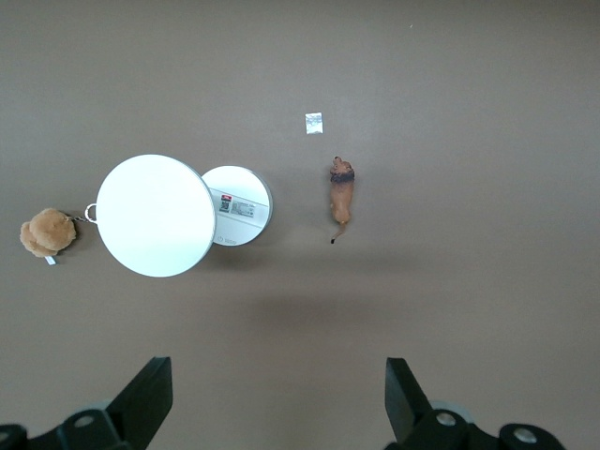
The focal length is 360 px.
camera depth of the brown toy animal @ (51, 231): 543 millimetres.
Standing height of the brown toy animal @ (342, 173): 67 millimetres.
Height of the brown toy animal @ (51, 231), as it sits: 41 millimetres.
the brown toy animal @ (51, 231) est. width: 78 millimetres.
